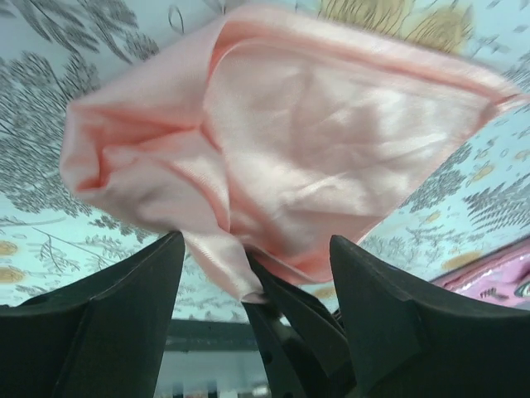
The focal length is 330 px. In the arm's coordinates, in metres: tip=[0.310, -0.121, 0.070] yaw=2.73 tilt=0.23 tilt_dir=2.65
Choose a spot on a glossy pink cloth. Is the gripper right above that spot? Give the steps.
Glossy pink cloth: at (275, 133)
Spot straight below the gripper: (234, 161)
Offset right in the image ≈ 0.023 m
Offset up in the image ≈ 0.015 m
Image right, in the arm's axes = (cos(yaw), sin(yaw)) = (cos(2.73), sin(2.73)) = (-0.916, 0.400)
Image up, in the arm's axes = (-sin(yaw), cos(yaw)) = (-0.400, -0.916)
Move = offset right × image right + offset up × image up = 0.023 × (-0.916, 0.400) + 0.015 × (-0.400, -0.916) = (-0.027, -0.005) m
Goal = tip + move = (0.310, -0.121) + (-0.027, -0.005) = (0.283, -0.126) m
Distance to move = √((-0.027)² + (-0.005)²) = 0.027 m
Lined up (within 0.02 m)? 0.027 ≥ 0.02, so no
